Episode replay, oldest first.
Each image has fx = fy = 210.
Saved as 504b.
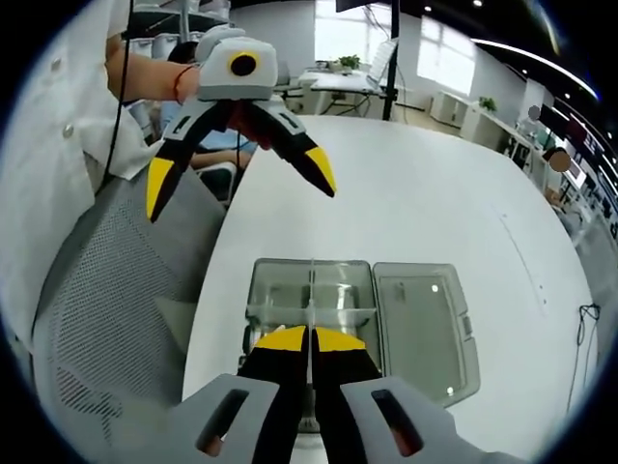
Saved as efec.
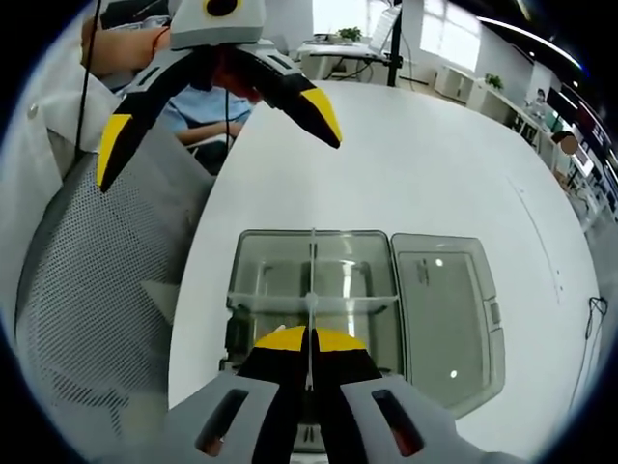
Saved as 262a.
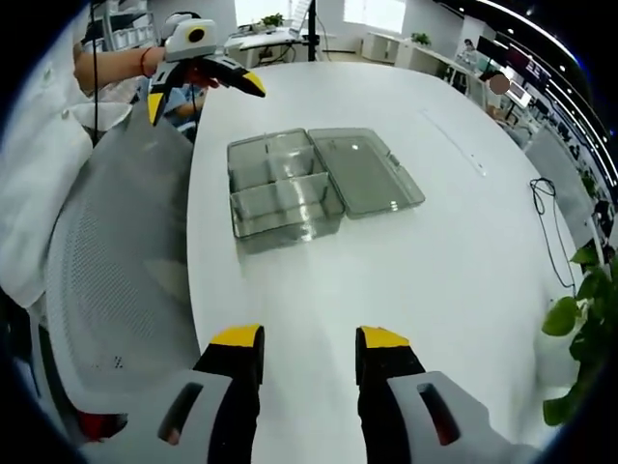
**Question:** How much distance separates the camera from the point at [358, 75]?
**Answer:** 54 cm

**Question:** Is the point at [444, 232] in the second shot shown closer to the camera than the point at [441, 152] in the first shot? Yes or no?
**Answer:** yes

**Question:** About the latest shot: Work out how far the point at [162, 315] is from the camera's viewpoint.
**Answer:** 17 cm

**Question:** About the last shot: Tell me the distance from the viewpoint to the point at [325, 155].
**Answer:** 27 cm

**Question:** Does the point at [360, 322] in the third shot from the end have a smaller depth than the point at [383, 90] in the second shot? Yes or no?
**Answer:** yes

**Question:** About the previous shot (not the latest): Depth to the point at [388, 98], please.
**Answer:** 44 cm

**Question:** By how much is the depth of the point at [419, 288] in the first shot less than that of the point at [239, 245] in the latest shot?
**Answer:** 4 cm

